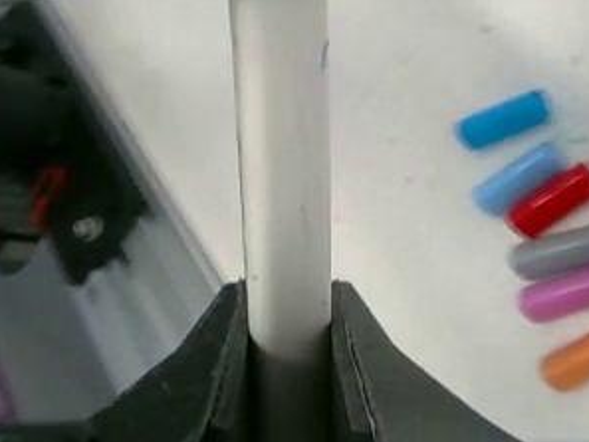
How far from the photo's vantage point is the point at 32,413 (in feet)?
1.53

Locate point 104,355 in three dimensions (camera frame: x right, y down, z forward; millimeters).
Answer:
(-102, 72, 422)

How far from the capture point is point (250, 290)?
11.5 cm

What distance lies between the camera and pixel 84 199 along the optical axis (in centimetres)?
42.9

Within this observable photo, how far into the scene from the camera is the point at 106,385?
419 mm

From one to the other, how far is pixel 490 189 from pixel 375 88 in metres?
0.07

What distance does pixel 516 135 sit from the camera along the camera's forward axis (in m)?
0.27

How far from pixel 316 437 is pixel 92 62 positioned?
1.234 feet

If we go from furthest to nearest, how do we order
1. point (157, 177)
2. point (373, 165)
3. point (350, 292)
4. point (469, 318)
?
1. point (157, 177)
2. point (373, 165)
3. point (469, 318)
4. point (350, 292)

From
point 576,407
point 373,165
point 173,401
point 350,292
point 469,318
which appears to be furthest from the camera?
point 373,165

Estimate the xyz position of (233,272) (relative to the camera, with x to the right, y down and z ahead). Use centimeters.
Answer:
(-2.8, 2.3, 36.4)

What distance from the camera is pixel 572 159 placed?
257 mm

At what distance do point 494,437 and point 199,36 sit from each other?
1.112ft

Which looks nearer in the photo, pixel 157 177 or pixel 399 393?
pixel 399 393

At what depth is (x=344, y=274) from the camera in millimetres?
320

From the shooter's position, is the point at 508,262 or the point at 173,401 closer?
the point at 173,401

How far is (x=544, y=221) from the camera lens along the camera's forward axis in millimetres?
257

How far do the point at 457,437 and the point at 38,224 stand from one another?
41.8 centimetres

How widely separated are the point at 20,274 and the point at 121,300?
0.11 metres

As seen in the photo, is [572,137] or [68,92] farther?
[68,92]

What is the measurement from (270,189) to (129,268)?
0.32m

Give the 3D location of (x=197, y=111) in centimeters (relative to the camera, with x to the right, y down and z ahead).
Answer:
(-4.9, -5.5, 38.8)

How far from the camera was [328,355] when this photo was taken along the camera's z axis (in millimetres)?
120
